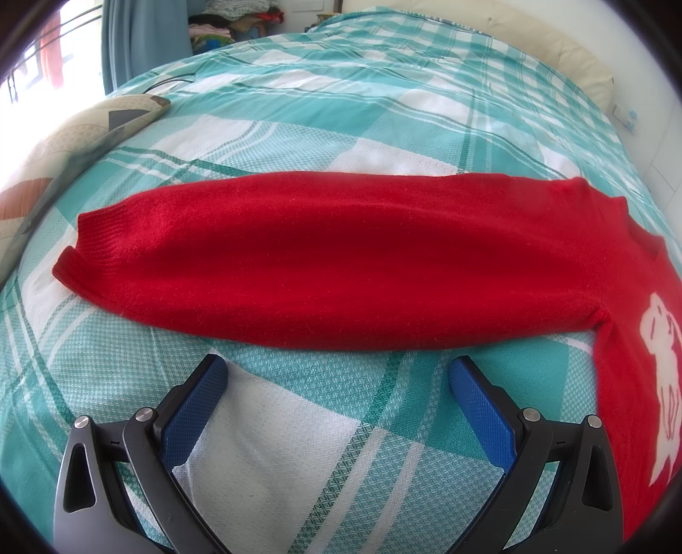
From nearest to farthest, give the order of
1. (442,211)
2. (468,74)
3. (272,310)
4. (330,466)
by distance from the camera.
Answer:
(330,466) < (272,310) < (442,211) < (468,74)

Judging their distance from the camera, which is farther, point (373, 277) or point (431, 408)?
point (373, 277)

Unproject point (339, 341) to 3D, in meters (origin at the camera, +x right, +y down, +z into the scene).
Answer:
(0.001, 0.021, 0.093)

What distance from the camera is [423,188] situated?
0.140m

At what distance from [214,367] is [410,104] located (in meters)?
0.283

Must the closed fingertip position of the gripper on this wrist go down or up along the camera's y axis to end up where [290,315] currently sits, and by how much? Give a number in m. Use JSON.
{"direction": "up", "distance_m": 0.023}

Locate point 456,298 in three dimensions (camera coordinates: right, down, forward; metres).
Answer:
(0.048, 0.006, 0.100)

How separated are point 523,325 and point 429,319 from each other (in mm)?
50

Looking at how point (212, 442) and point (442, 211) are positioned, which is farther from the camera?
point (442, 211)

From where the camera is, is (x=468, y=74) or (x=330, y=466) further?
(x=468, y=74)

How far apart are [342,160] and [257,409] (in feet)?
0.490

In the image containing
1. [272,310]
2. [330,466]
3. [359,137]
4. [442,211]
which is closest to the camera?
[330,466]

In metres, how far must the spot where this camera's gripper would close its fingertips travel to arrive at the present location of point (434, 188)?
0.108

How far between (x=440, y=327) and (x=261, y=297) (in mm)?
69

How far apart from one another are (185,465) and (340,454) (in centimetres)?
5.6

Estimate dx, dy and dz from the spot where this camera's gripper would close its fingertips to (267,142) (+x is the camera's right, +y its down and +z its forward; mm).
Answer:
(-52, -140, 40)

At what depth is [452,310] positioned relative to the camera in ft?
0.317

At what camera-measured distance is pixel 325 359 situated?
0.297 ft

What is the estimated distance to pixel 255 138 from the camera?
0.574 feet

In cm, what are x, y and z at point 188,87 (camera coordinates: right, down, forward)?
(-25.0, -32.8, 29.3)

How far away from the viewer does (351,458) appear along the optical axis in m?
0.071

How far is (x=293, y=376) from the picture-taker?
0.286 ft

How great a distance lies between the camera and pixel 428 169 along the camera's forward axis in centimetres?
15.9

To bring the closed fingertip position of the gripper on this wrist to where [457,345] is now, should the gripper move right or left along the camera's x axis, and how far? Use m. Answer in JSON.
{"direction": "right", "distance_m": 0.048}

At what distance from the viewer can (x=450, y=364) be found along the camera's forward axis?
0.091m

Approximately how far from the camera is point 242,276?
10.3cm

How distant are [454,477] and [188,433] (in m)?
0.087
